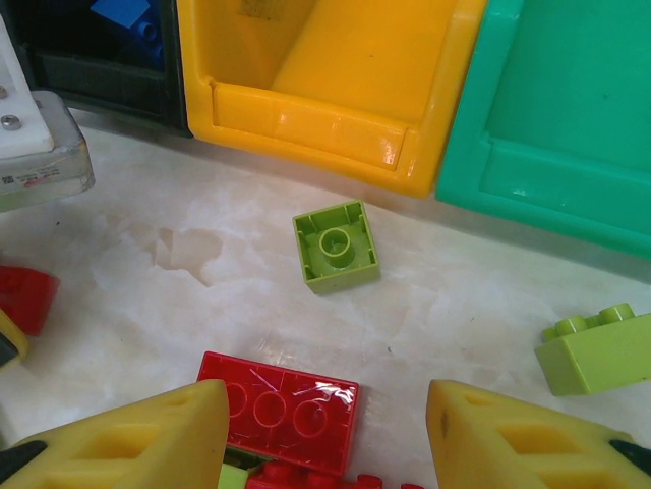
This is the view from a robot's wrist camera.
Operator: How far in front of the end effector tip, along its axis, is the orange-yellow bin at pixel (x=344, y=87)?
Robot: 17.1 centimetres
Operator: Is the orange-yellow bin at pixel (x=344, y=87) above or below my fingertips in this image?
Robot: Above
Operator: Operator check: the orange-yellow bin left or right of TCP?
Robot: Right
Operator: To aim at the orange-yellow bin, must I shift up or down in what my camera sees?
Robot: Up
